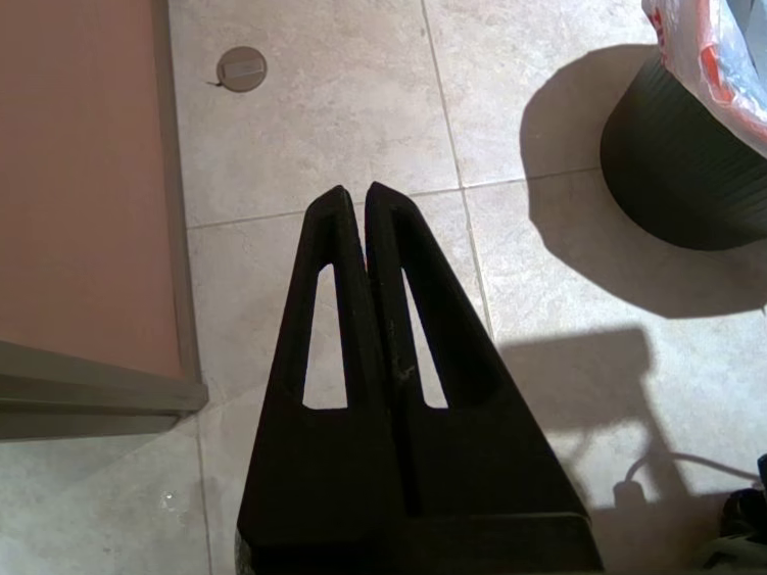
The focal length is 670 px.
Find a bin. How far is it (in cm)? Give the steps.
Pixel: (686, 178)
Endpoints: (612, 112), (763, 238)
Apparent size = sqrt((763 - 612)**2 + (238 - 112)**2) = 197 px
Physical size ~ 18.1 cm
Depth = focal length * physical size / apparent size = 670 * 18.1 / 197 = 61.6 cm
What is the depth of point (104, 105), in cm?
50.0
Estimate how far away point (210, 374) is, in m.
0.675
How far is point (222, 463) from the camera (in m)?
0.655
